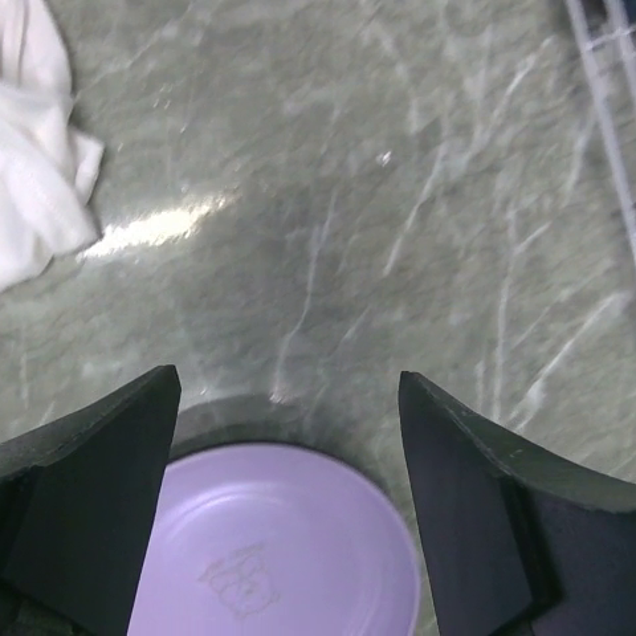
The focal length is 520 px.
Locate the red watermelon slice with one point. Red watermelon slice not visible.
